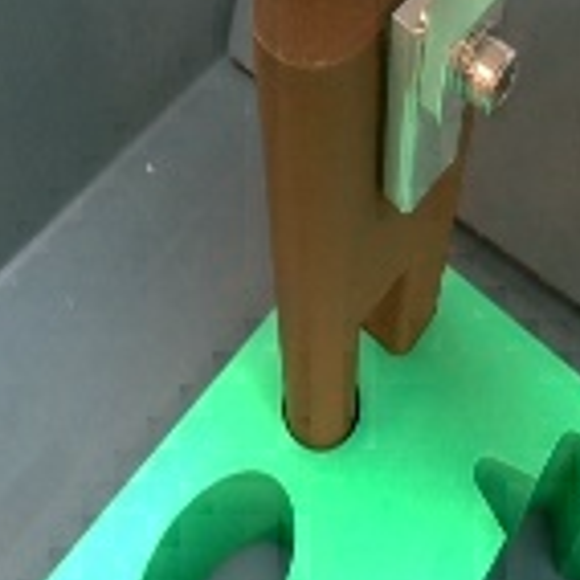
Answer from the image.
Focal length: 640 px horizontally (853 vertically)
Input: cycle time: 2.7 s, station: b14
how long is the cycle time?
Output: the cycle time is 2.7 s.
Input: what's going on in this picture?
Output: a brown part with a metal plate and a bolt on its side is standing on a bright green board with cut-out holes, with dark grey surfaces around it.
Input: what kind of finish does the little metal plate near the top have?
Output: smooth and shiny
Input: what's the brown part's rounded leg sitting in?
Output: a hole in the green board
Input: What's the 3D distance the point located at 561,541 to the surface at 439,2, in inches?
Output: 6.8
